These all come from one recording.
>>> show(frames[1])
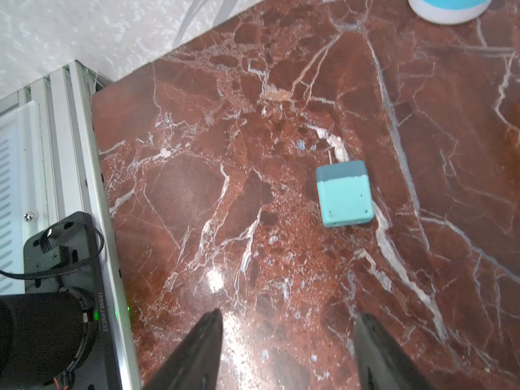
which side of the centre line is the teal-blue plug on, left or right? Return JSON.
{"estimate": "right"}
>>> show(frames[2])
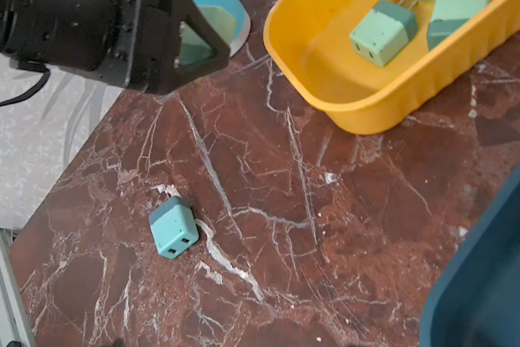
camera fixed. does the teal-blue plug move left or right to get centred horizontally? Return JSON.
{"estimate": "right"}
